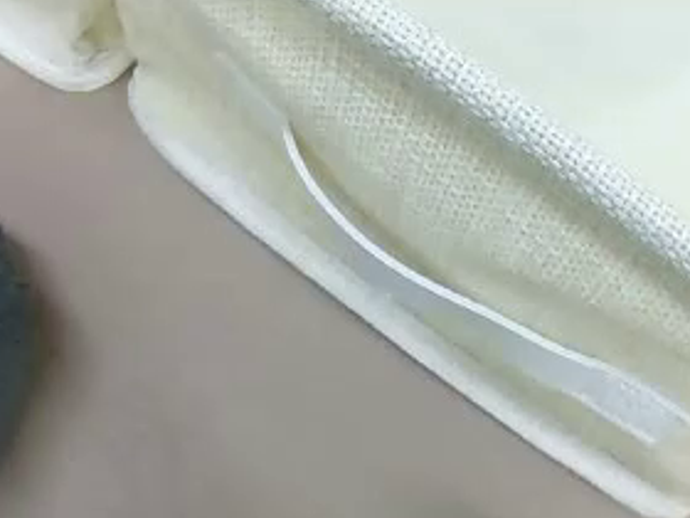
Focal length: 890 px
ok so the surface at (523,415) and the surface at (683,122), which one is further away from the camera in this shot
the surface at (683,122)
Compute the norm of the vector from the surface at (523,415) to the surface at (602,363). Use inches.
approx. 3.0 inches
Given the surface at (432,388) and the surface at (602,363), return the one closer to the camera.
the surface at (602,363)
Distance of the surface at (314,356) from the lens? Use inches.
approx. 10.1 inches
Looking at this photo, what's the depth of the surface at (92,353)? Use inches.
approx. 9.9 inches
Kindly provide the distance between the surface at (92,353) and the surface at (432,388). Use inches.
approx. 3.9 inches
Along the viewing direction, how far away is the surface at (259,395)? Use inches.
approx. 9.9 inches
